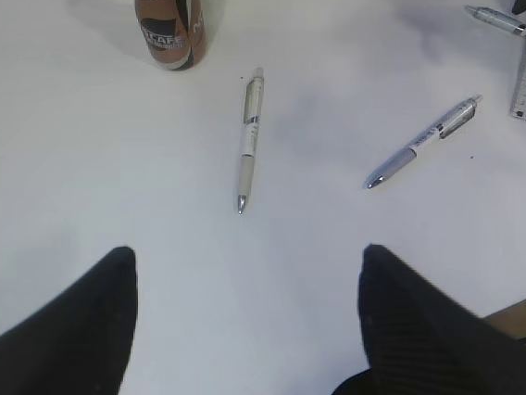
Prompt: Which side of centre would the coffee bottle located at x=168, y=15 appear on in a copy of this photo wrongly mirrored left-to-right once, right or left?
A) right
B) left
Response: A

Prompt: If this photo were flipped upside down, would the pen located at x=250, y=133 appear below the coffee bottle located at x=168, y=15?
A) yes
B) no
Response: B

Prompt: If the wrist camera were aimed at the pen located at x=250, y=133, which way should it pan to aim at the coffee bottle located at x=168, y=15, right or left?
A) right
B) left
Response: B

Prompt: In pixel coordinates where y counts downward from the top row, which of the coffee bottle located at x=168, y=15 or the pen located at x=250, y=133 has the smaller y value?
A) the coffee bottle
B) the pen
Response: A

